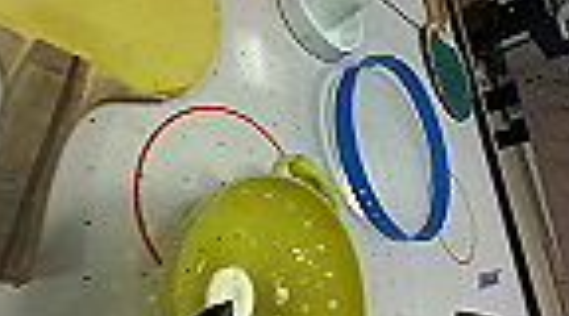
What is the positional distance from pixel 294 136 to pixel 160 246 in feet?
0.459

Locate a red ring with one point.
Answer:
(199, 167)

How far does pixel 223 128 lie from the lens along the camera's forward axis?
240mm

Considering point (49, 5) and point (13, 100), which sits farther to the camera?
point (49, 5)

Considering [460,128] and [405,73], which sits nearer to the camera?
[405,73]

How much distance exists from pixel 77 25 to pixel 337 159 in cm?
21.8

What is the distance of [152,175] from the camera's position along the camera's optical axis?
19.7cm

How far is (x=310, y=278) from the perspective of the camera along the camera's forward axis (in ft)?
0.720

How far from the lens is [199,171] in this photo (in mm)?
218

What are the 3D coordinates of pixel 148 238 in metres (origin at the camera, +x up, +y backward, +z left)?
(-0.042, -0.185, 0.071)

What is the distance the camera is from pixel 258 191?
19.4 cm

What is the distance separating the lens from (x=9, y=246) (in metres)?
0.126

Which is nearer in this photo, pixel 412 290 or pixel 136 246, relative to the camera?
pixel 136 246

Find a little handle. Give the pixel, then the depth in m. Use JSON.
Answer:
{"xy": [310, 175], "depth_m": 0.206}

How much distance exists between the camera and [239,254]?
8.33 inches

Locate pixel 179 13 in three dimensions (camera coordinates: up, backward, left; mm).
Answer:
(90, -226, 65)

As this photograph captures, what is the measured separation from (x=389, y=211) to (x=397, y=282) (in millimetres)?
68

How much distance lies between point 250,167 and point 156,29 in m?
0.103

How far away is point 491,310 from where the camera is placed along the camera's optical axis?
0.461 m
